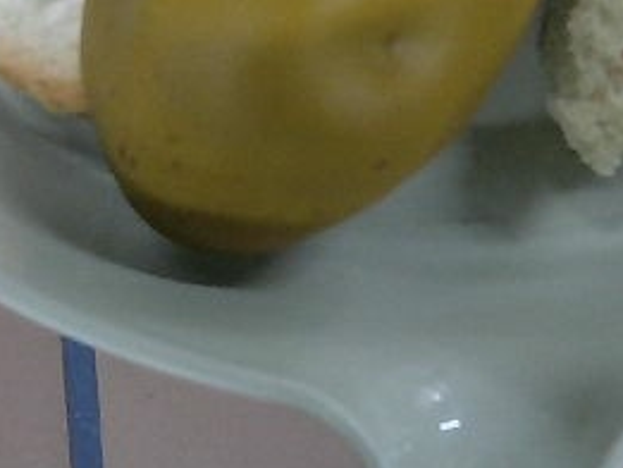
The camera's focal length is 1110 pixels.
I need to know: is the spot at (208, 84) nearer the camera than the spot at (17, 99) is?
Yep.
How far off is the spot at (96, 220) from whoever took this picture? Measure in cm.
About 17.6 cm.
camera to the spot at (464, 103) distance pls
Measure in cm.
About 13.7 cm.
